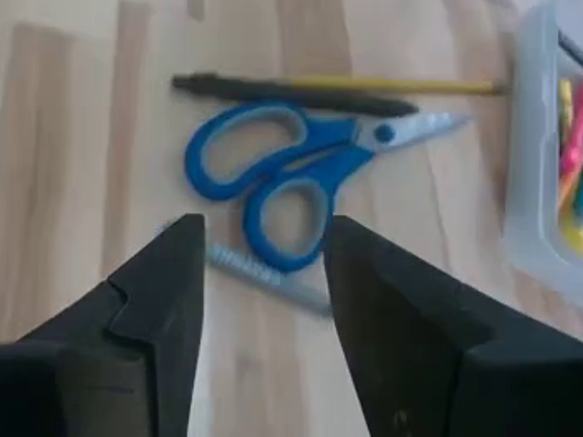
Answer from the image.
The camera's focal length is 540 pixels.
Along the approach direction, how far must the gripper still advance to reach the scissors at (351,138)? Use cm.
15.5 cm from the fingertips.
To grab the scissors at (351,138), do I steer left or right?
Right, I think.
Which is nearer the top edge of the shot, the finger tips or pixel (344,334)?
The finger tips are nearer the top of the shot than pixel (344,334).
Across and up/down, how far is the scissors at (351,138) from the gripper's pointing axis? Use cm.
The gripper should go 5.7 cm to the right and 3.6 cm down.
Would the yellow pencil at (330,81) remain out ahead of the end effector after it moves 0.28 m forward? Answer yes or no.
no
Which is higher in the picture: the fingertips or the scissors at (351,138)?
In the picture, the scissors at (351,138) appears higher than the fingertips.
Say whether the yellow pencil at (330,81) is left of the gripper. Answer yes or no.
no
